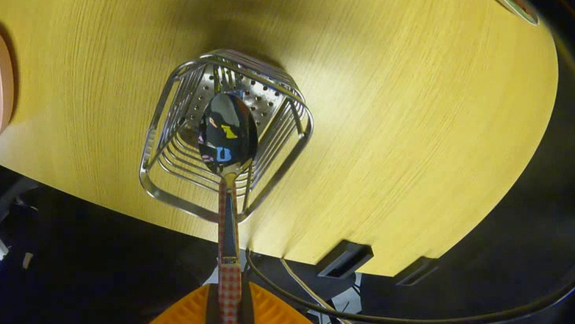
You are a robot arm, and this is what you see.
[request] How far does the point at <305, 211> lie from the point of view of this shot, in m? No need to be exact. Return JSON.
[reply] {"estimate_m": 0.29}
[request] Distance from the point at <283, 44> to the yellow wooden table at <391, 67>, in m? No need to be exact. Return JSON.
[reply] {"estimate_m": 0.09}
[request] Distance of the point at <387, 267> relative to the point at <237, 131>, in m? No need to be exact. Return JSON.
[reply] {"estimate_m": 0.35}
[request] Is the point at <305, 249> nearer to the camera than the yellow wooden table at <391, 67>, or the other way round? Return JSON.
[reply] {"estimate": "yellow wooden table at <391, 67>"}
